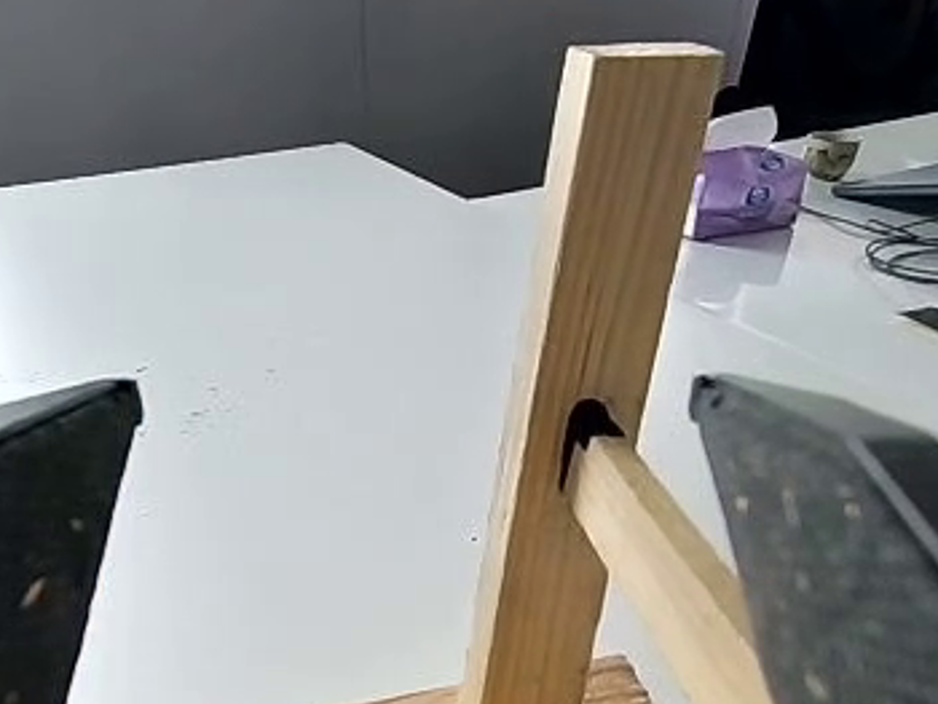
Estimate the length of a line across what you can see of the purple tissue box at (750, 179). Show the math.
Physical size ≈ 8.1 cm
Edge pixels: (741, 233), (756, 146)
Size in the image = sqrt((756 - 741)^2 + (233 - 146)^2) = 88 px
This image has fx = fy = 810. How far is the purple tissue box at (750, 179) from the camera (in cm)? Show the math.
Depth = focal length * physical size / size in the image = 810 * 8.1 / 88 = 74.6 cm
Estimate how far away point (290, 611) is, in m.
0.34
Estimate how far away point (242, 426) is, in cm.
46.0
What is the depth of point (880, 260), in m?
0.68
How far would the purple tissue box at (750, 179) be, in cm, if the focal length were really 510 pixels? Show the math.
Depth = focal length * physical size / size in the image = 510 * 8.1 / 88 = 46.9 cm
